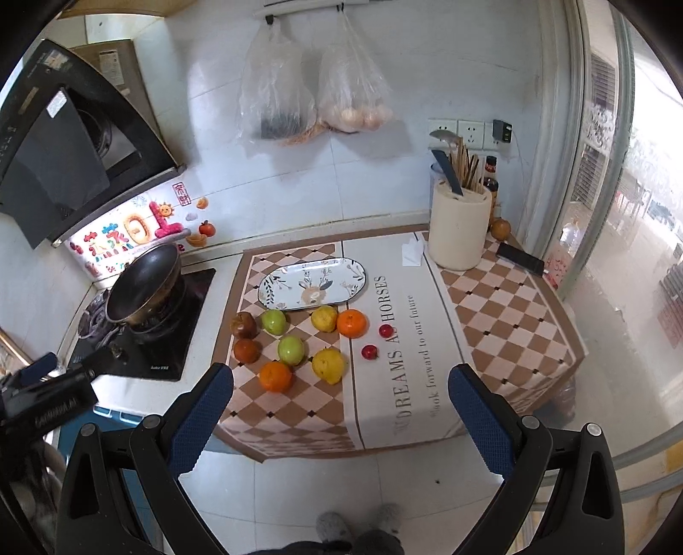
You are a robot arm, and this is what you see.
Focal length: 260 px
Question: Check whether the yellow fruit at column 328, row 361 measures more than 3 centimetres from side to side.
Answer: Yep

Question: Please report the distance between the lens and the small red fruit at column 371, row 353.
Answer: 51 centimetres

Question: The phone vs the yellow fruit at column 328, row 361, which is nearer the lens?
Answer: The yellow fruit

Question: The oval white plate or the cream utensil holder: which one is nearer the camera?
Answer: The cream utensil holder

